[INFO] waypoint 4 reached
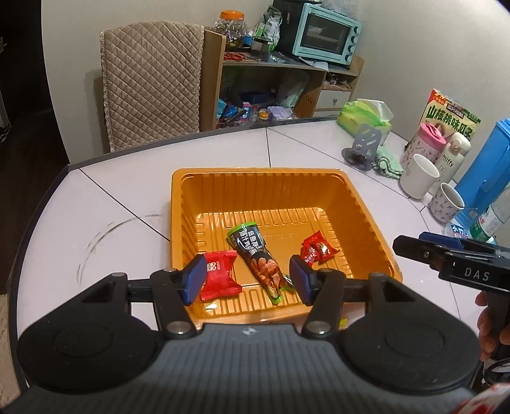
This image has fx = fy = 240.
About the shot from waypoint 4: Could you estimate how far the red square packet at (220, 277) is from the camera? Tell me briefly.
I'd say 10.4 in.
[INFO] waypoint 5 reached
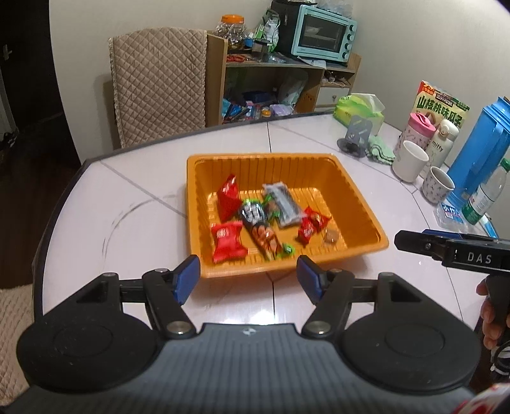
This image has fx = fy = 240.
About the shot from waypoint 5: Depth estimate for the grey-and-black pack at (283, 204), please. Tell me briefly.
I'd say 15.3 in.
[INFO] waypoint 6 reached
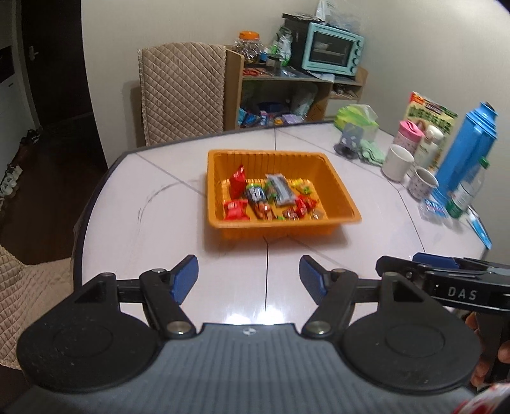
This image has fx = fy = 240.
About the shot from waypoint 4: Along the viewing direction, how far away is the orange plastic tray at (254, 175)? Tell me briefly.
It's roughly 13.6 in from the lens.
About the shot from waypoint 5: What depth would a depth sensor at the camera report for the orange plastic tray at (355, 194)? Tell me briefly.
The camera is 14.5 in from the orange plastic tray at (355, 194).
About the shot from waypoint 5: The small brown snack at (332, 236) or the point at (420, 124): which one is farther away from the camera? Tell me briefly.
The point at (420, 124) is further away.
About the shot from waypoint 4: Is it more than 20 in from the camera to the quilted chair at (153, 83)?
Yep.
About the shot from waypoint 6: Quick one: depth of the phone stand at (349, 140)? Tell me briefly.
25.8 in, roughly.
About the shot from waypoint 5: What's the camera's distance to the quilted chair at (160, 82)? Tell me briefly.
It's roughly 36.0 in from the lens.
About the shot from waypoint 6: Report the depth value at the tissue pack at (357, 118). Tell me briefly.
29.0 in.
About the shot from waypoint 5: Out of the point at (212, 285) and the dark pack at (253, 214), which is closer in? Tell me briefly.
It looks like the point at (212, 285) is nearer.
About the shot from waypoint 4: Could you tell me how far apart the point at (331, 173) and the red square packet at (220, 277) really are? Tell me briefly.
About 9.6 in.
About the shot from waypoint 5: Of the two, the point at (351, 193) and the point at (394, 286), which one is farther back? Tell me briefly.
Farther: the point at (351, 193)
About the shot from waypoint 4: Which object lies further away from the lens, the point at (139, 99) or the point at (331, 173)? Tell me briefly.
The point at (139, 99) is the farther one.
